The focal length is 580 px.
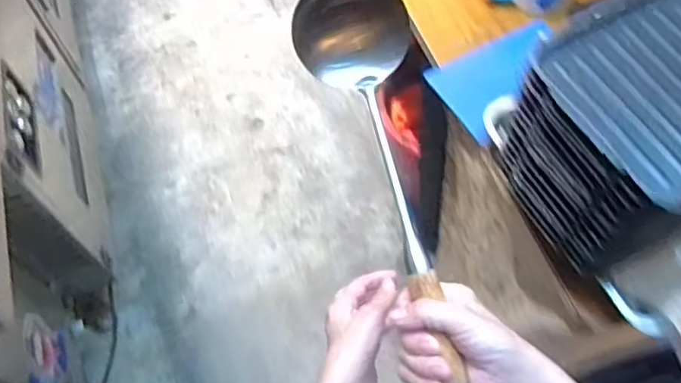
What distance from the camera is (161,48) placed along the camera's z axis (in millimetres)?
1807

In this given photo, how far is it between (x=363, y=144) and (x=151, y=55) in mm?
709

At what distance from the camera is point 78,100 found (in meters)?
1.41

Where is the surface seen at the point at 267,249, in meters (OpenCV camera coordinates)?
(-0.176, 0.146, 1.479)

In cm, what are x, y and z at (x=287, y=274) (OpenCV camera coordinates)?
(-12.4, 20.4, 144.1)

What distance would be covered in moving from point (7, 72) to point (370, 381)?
907 millimetres

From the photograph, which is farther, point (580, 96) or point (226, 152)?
point (226, 152)

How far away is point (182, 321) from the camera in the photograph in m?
1.42

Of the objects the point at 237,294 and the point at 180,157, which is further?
the point at 180,157

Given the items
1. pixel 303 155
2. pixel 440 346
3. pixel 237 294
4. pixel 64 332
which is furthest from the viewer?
pixel 303 155

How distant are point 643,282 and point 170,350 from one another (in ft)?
3.61

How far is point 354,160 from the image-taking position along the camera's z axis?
1560mm

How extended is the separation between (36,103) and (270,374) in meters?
0.73

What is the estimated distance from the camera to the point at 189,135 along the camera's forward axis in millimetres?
1670

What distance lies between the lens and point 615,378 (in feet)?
3.32

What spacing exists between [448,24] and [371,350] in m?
0.58

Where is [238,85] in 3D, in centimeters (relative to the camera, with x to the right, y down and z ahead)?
(-28.9, -30.8, 173.3)

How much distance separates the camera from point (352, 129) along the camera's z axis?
160.6cm

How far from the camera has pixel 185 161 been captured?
1626 mm

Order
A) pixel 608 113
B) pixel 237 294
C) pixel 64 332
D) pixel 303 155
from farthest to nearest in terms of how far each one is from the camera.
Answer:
pixel 303 155
pixel 237 294
pixel 64 332
pixel 608 113

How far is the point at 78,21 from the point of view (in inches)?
72.42

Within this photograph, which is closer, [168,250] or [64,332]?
[64,332]

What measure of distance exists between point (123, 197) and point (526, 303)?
3.672 ft
